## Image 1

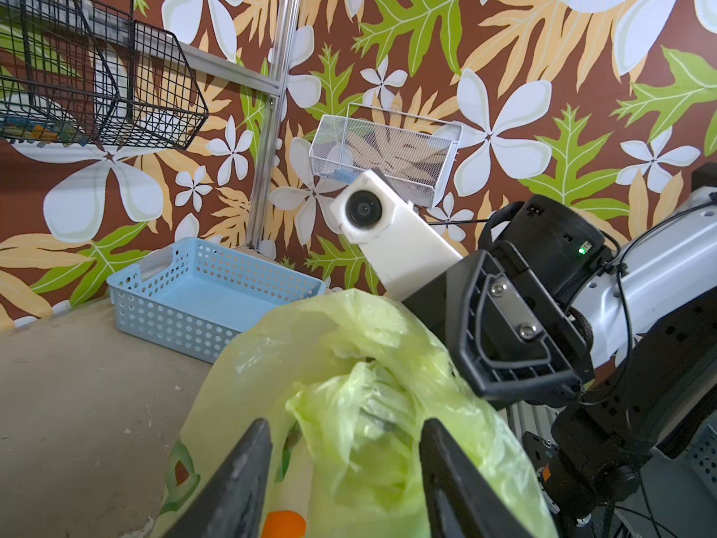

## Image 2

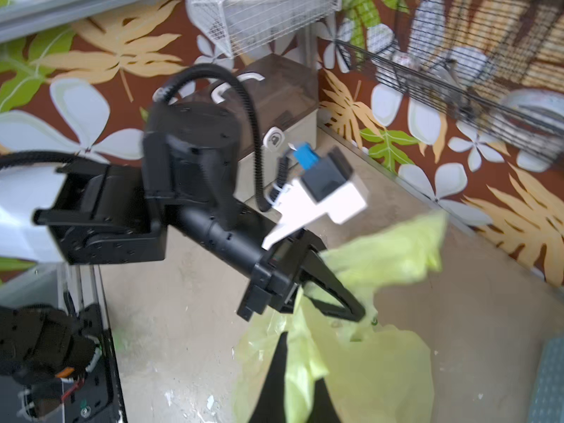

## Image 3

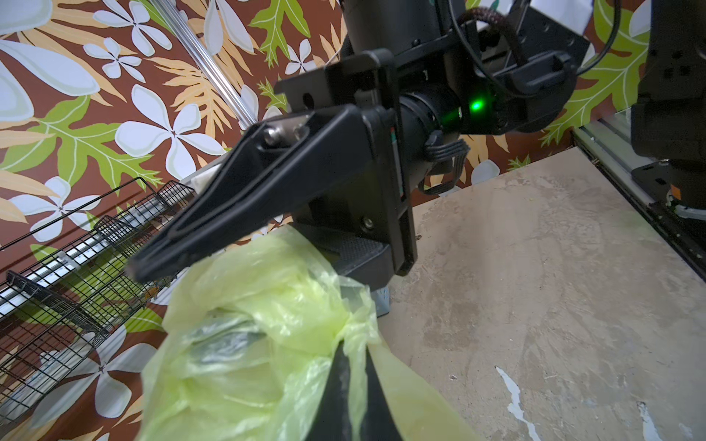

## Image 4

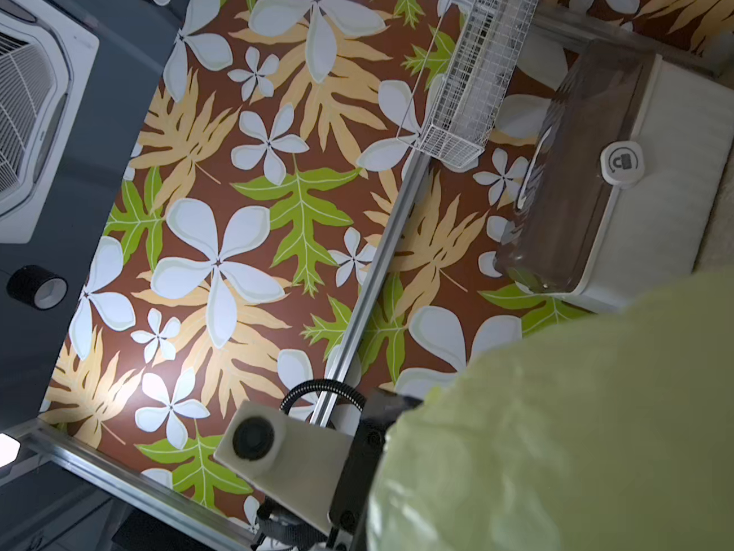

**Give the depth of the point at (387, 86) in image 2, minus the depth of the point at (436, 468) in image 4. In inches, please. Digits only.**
17.8

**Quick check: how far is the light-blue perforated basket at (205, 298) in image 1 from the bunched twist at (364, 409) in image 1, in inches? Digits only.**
22.0

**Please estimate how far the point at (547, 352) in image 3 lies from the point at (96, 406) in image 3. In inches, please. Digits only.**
25.7

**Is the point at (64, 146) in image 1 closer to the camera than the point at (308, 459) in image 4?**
no

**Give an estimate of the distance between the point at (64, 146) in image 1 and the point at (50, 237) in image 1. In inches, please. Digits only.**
5.0

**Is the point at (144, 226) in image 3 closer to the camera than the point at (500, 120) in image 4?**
yes

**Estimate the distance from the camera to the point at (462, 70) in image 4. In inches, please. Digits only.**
25.0

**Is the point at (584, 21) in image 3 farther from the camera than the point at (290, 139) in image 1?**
no

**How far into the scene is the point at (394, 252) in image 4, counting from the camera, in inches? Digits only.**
27.7

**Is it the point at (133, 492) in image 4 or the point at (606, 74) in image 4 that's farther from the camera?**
point at (133, 492) in image 4

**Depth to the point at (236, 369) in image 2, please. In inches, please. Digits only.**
16.6

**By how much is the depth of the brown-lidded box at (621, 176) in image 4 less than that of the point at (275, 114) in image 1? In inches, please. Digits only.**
11.8

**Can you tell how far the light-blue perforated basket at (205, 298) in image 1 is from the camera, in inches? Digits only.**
22.7

